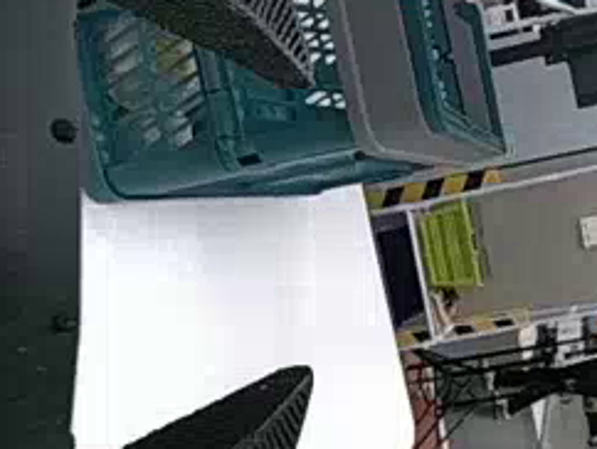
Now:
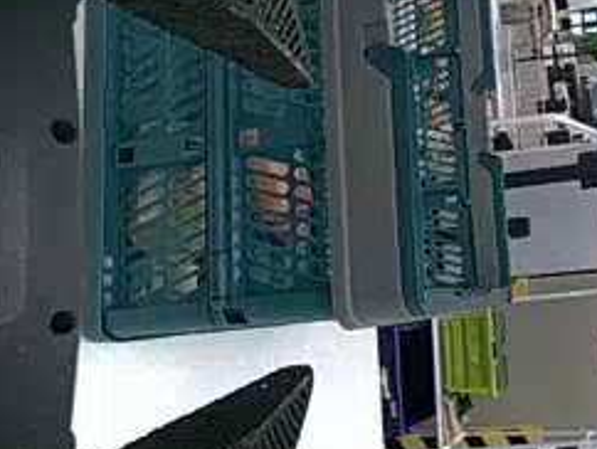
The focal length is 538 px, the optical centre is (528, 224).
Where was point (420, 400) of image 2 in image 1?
[408, 298]
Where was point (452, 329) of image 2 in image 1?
[430, 227]
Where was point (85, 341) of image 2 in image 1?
[90, 204]
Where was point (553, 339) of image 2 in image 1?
[529, 225]
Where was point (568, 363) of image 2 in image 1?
[546, 247]
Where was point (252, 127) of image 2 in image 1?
out of view
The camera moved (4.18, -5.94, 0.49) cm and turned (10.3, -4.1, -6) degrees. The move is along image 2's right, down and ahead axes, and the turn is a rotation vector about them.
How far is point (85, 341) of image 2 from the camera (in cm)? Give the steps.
Match in image 1: (90, 204)
Lens distortion: too large to triangulate
Depth ≈ 37.2 cm
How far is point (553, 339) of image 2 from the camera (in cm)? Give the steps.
Match in image 1: (529, 225)
Lens distortion: small
With the camera's turn undone = (529, 225) rotated by (-10.3, 4.1, 6) degrees = (563, 325)
Parallax in y = 325 − 339 = -14 px
Pixels from centre = 325 − 224 = 101 px
Depth = (focal length × move down − pixels from centre × move ahead) / parallax = (538 × (-5.94) − 101 × 0.49) / (-14) = (-3195.72 − 49.49) / (-14) = -3245.21 / (-14) = 231.8 cm
